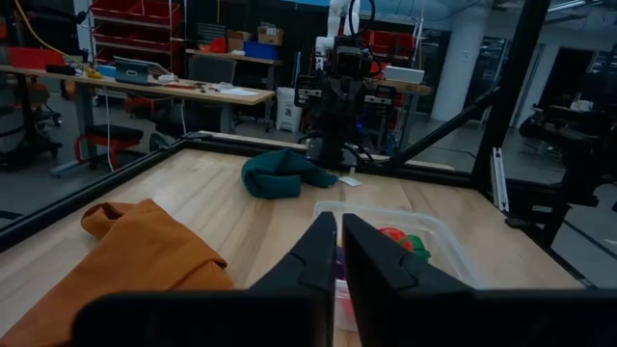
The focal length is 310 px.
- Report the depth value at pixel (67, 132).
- 3.31 m.
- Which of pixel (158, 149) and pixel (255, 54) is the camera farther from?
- Pixel (255, 54).
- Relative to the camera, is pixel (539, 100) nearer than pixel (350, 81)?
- No.
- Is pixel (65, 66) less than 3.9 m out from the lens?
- Yes.
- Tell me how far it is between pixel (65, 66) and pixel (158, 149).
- 2.23 m.
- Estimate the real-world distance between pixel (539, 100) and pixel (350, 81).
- 5.89 m.
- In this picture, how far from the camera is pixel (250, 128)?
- 4.76 m.
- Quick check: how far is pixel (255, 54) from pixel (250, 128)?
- 1.09 m.
